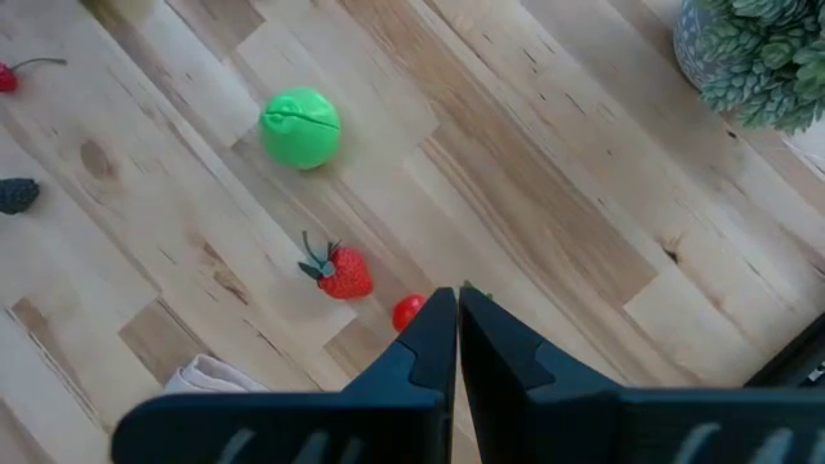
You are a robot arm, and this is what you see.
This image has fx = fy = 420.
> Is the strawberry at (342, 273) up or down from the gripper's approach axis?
down
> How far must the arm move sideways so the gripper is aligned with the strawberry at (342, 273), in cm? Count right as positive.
-5.8
